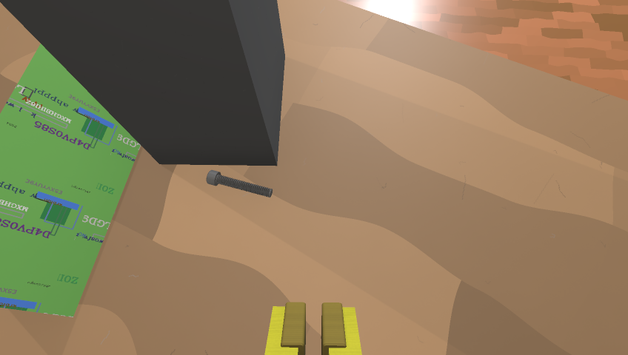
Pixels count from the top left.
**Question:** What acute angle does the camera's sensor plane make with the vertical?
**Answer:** 67°

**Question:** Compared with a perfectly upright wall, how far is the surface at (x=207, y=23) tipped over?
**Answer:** 0°

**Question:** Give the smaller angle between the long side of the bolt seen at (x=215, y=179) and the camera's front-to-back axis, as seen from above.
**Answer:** 69°

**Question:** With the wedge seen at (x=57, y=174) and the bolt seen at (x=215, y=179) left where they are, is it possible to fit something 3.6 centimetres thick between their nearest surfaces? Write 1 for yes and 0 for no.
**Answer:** 1

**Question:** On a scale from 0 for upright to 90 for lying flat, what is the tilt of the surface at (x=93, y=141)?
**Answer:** 37°

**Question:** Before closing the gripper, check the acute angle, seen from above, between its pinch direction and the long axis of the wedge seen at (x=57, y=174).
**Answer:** 81°

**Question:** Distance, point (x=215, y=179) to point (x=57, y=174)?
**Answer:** 8.7 centimetres

